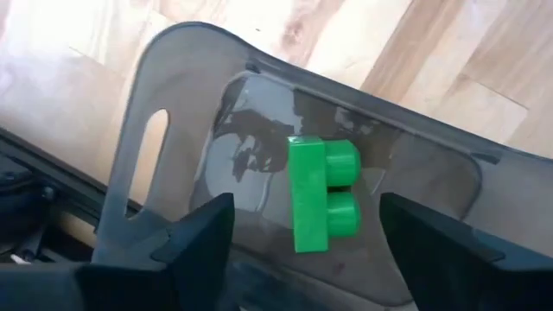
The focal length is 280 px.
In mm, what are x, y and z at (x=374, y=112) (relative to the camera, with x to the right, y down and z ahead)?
(60, -29, 176)

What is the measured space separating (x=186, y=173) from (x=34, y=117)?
0.122 metres

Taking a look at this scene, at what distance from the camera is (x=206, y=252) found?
7.8cm

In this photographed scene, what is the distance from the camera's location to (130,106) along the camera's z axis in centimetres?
10.5

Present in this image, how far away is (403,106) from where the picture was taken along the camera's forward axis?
0.173 m

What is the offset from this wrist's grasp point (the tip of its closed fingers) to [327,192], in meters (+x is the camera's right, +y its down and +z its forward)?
(0.014, -0.002, 0.030)

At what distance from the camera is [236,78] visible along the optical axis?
181 millimetres

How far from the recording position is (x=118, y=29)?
18.3cm

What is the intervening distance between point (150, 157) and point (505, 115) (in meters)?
0.233

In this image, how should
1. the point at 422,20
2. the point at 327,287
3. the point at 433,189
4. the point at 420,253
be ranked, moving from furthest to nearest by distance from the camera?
the point at 327,287, the point at 433,189, the point at 422,20, the point at 420,253

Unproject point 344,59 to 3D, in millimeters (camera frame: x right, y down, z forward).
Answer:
(40, -61, 171)

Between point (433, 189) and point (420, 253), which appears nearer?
point (420, 253)

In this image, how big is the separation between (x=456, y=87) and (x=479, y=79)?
1.4cm

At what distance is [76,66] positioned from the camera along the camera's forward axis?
0.631ft

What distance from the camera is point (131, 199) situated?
209 millimetres

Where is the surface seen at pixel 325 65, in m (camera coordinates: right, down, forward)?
(0.029, -0.058, 0.173)

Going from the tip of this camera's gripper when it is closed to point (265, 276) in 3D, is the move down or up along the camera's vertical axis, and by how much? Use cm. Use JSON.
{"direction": "down", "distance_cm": 6.9}

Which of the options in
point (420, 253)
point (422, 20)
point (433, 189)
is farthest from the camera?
point (433, 189)

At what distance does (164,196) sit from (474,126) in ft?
0.699

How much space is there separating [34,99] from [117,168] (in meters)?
0.151

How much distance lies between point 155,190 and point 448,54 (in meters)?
0.213

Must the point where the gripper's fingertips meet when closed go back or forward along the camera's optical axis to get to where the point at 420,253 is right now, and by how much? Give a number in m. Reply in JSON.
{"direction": "back", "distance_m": 0.030}

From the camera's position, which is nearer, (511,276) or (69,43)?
(511,276)

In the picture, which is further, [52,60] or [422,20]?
[52,60]

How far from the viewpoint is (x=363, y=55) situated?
0.556 ft

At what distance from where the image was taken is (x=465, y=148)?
174mm

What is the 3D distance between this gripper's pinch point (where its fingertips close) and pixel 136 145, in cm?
7.6
